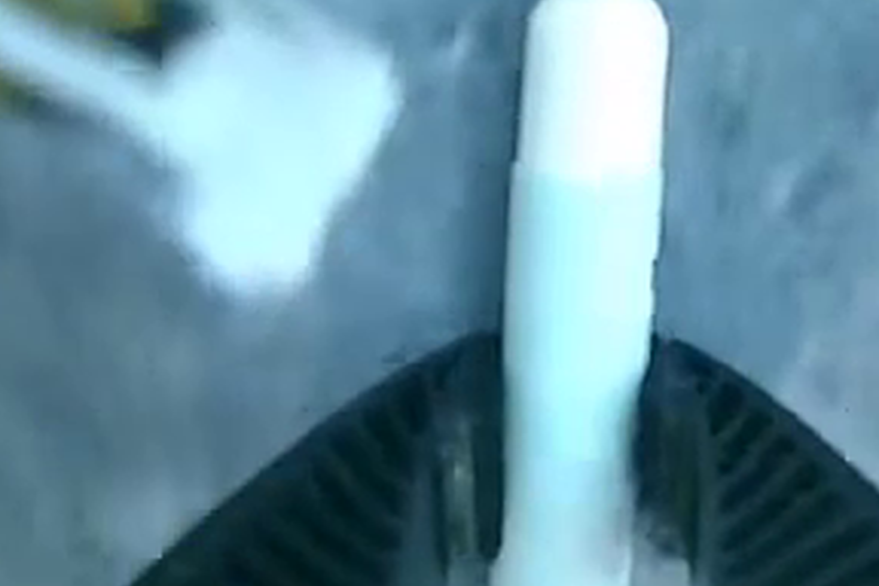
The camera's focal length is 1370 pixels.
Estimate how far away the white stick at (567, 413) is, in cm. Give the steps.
True size ≈ 1.0 cm
Endpoints: (504, 408), (632, 419)
Size in pixels = sqrt((632 - 504)^2 + (419 - 408)^2) = 128 px
Depth = focal length * true size / size in pixels = 1370 * 1.0 / 128 = 10.7 cm
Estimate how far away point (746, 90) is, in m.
0.108
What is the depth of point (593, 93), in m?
0.102
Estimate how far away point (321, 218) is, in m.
0.112
